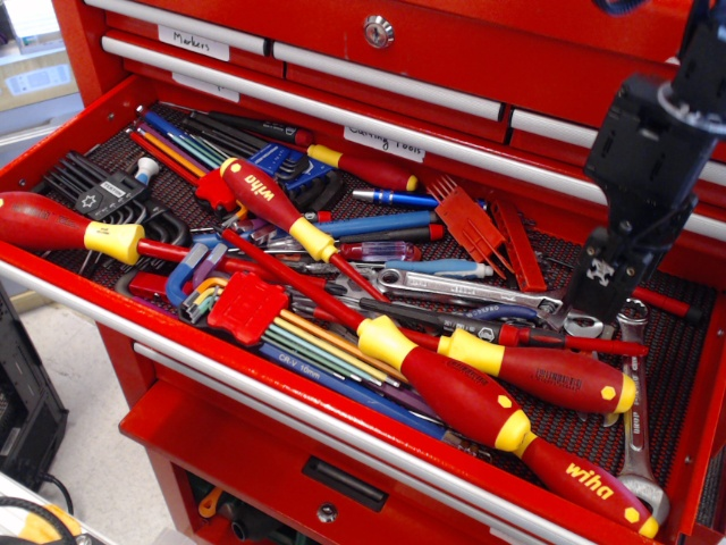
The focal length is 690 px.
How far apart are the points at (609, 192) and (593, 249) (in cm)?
2.7
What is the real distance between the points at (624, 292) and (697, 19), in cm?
12.1
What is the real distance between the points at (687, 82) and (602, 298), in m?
0.107
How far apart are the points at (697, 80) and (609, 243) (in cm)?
7.6
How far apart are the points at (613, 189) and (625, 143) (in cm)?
2.1
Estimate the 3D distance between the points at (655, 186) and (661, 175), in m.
0.007
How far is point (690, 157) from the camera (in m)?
0.299
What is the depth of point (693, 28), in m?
0.290
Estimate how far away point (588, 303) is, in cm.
34.8
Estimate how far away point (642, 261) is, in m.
0.310
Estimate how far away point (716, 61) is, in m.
0.278
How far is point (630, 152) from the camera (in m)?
0.315
